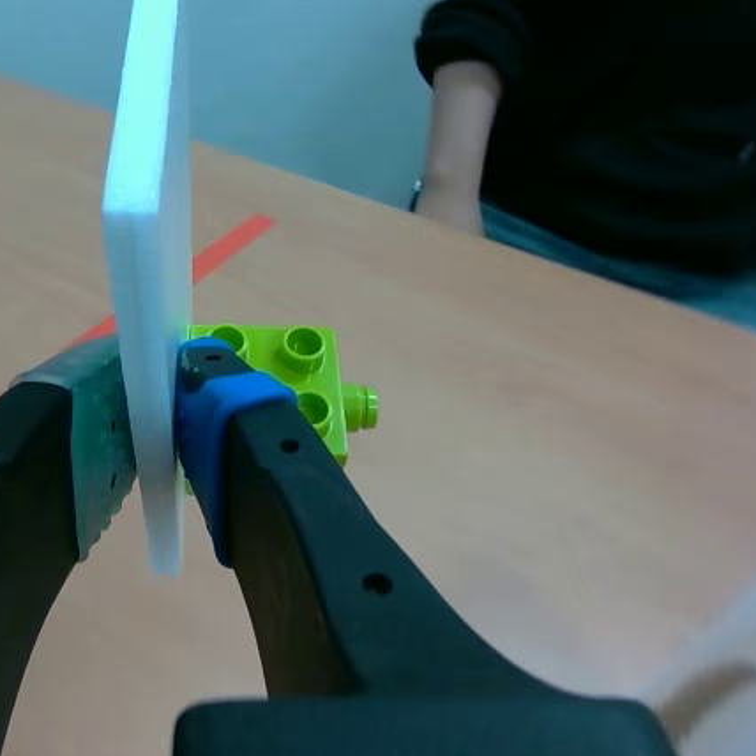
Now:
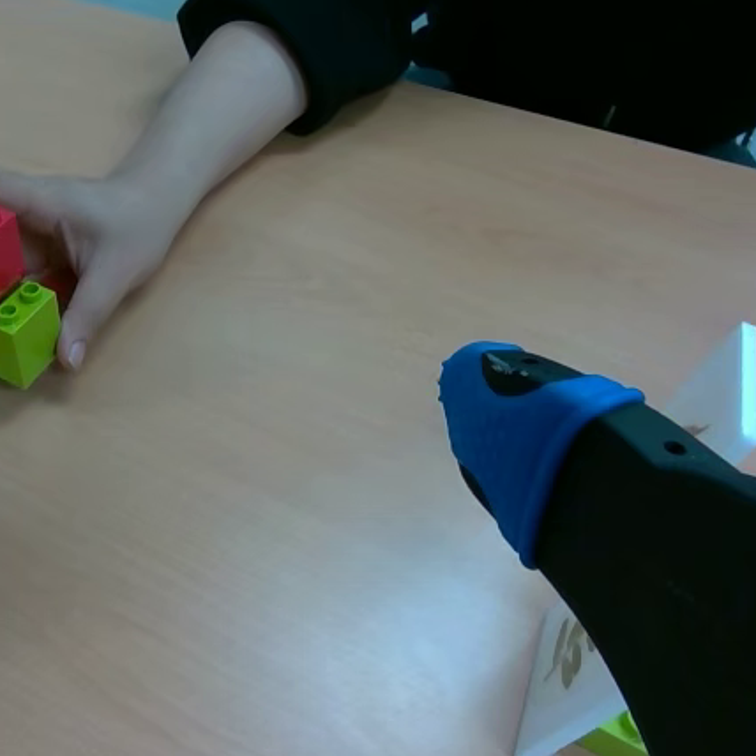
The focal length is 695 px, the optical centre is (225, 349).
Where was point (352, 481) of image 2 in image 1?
hidden
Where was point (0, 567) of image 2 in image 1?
out of view
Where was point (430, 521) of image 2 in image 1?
hidden
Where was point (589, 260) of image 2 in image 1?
[619, 422]
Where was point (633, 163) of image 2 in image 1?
[669, 321]
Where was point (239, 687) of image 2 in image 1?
out of view
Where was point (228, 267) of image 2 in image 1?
hidden
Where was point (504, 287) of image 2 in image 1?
[521, 443]
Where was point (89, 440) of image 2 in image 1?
hidden
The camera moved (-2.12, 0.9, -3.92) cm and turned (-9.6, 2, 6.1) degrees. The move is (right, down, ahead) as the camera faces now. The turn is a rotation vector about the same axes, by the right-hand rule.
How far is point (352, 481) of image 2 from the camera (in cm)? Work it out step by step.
Same point in image 1: hidden, so can't triangulate
Depth by eye ~ 32.3 cm
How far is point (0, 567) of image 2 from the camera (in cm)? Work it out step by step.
Same point in image 1: out of view, so can't triangulate
Depth by eye ~ 29.0 cm
